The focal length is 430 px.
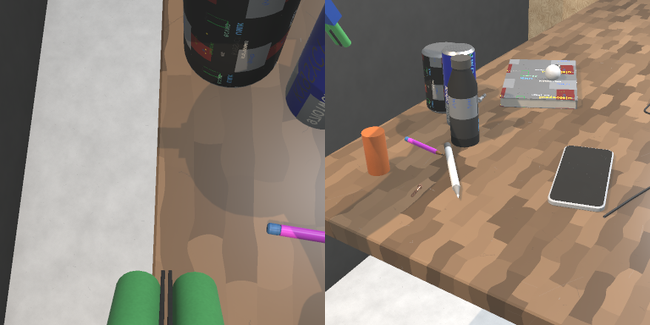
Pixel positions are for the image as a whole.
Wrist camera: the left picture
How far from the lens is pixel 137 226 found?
3.010ft

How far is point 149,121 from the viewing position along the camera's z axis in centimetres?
98.8

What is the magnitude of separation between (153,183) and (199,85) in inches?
24.80

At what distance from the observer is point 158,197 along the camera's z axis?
301mm

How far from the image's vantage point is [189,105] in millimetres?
320

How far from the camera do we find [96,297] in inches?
34.64

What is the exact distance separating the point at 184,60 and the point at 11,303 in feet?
2.441

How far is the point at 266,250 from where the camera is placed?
28.6 cm

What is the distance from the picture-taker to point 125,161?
962 millimetres

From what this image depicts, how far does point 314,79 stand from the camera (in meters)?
0.257

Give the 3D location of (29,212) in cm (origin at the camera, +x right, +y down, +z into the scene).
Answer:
(-29.2, 10.9, 94.1)

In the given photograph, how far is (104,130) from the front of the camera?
0.988 m

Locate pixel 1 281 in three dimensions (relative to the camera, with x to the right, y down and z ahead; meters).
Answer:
(-0.323, 0.238, 0.860)

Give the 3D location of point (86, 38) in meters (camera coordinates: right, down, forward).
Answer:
(-0.191, -0.309, 1.063)
